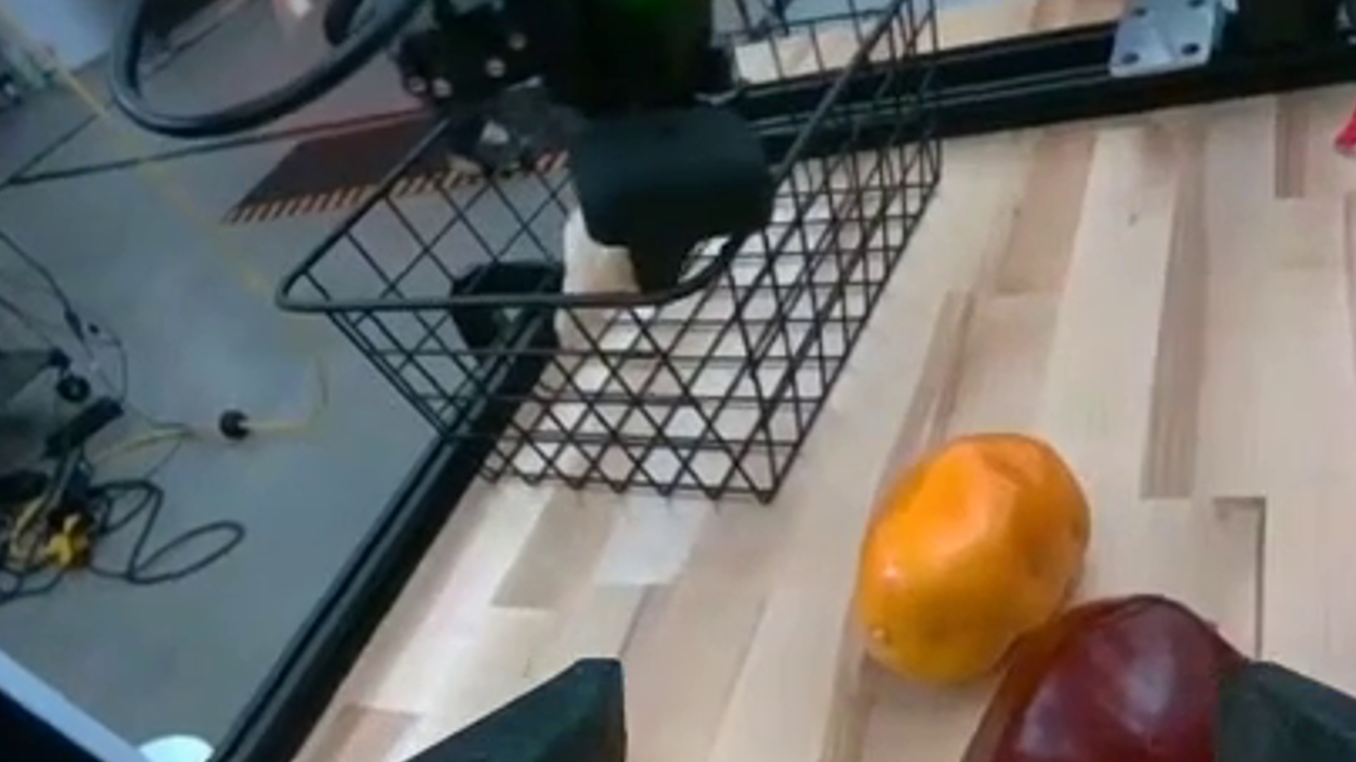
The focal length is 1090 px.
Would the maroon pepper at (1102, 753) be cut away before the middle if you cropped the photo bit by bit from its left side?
no
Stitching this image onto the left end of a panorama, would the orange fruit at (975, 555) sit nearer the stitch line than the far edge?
yes
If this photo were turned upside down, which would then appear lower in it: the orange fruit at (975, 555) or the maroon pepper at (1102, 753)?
the orange fruit
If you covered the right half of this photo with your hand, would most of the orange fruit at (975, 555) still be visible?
no
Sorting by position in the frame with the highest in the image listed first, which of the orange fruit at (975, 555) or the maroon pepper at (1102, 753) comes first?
the orange fruit
